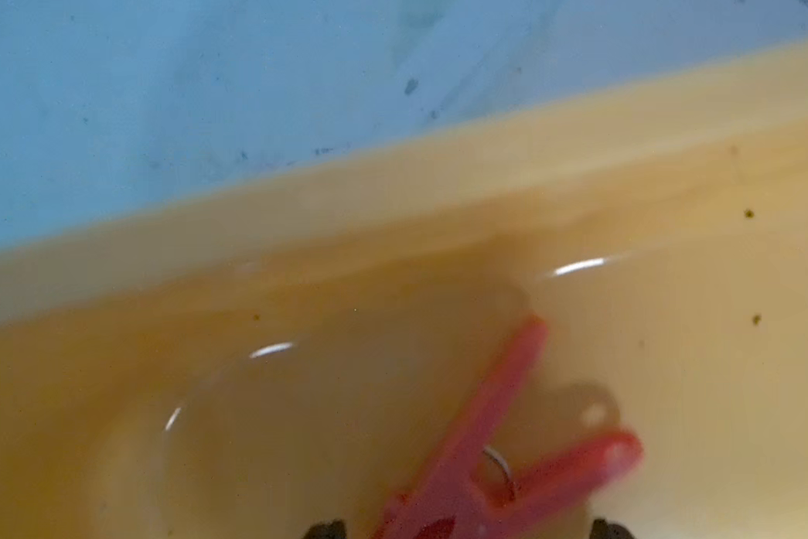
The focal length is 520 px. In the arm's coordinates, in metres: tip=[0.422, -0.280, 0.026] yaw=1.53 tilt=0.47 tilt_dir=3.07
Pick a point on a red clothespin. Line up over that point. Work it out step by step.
Red clothespin: pixel (455, 517)
Where the gripper would land: (468, 521)
Gap right in the picture ≈ -0.003 m
Gap up in the picture ≈ 0.001 m
Picture right, in the arm's axes = (cos(yaw), sin(yaw)) = (cos(1.53), sin(1.53)) = (0.041, 0.999)
Picture up, in the arm's axes = (-sin(yaw), cos(yaw)) = (-0.999, 0.041)
Move = gap right * picture right + gap up * picture up = -0.003 * (0.041, 0.999) + 0.001 * (-0.999, 0.041) = (-0.001, -0.003) m
New position = tip + move = (0.422, -0.280) + (-0.001, -0.003) = (0.421, -0.283) m
Length of the move = sqrt((-0.001)^2 + (-0.003)^2) = 0.003 m
Already lined up (within 0.02 m)? 0.003 < 0.02, so yes
